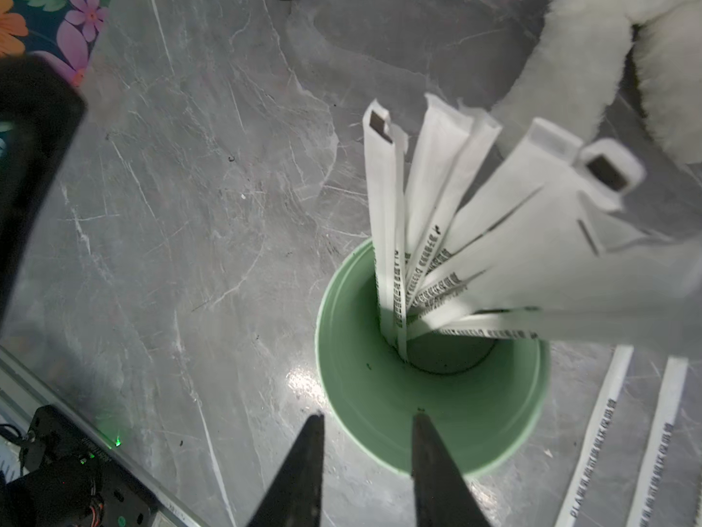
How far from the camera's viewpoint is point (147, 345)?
1.261 feet

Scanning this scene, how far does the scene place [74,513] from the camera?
14.21 inches

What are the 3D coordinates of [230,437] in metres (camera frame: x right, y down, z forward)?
(-0.124, 0.167, 0.348)

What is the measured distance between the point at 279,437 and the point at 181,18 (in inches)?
18.15

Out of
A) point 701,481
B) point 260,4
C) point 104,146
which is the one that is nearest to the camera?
point 701,481

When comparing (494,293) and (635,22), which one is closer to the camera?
(494,293)

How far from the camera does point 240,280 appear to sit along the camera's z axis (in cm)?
35.1

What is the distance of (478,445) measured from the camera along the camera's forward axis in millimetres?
141

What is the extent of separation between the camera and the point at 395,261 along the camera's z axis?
15.4 cm

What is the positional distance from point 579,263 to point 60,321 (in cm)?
55.2

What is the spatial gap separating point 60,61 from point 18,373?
40.4 centimetres

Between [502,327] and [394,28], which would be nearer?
[502,327]

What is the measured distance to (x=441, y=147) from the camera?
101 millimetres

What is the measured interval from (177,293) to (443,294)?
321 millimetres

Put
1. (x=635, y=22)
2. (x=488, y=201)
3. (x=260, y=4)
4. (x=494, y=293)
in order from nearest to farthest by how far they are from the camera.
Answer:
1. (x=488, y=201)
2. (x=494, y=293)
3. (x=635, y=22)
4. (x=260, y=4)

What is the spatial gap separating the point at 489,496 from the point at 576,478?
67mm

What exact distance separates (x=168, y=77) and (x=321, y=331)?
1.283 feet

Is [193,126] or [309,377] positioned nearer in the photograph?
[309,377]

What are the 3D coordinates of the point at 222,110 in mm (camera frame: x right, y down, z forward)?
(-145, -162, 364)

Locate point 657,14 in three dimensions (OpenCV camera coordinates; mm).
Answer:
(201, -152, 201)

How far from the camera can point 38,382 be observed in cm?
43.1

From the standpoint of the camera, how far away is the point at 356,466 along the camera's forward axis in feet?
1.013

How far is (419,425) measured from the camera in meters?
0.089
